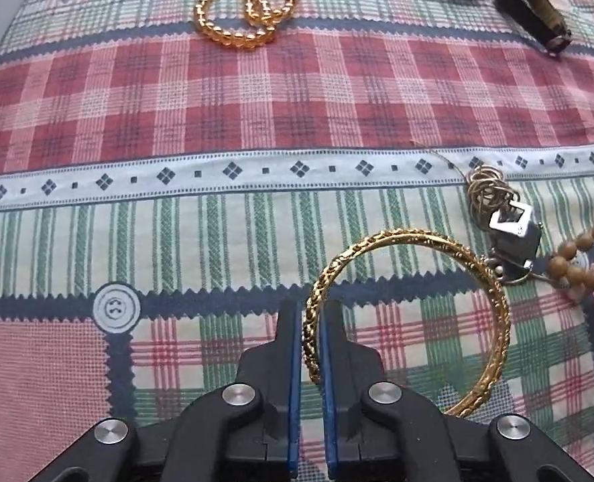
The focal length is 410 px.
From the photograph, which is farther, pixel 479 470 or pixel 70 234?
pixel 70 234

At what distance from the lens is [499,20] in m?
0.248

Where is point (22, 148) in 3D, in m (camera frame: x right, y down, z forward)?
(-0.152, -0.048, 0.189)

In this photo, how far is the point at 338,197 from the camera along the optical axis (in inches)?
7.71

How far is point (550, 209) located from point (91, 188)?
0.810ft

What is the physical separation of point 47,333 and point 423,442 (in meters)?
0.168

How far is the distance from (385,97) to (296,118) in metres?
0.053

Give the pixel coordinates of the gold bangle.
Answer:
[484,286]

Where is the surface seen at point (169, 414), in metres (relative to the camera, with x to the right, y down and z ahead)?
(-0.054, 0.075, 0.160)

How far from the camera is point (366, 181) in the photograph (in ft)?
0.655

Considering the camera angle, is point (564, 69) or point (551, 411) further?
point (564, 69)

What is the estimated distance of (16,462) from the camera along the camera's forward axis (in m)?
0.142

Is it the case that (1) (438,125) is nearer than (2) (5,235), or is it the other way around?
(2) (5,235)

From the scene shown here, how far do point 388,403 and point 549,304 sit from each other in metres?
0.158

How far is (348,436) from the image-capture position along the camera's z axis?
7.4 centimetres

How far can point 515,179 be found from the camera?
20.8 centimetres

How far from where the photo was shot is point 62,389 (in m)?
0.157

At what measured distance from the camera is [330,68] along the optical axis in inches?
8.60
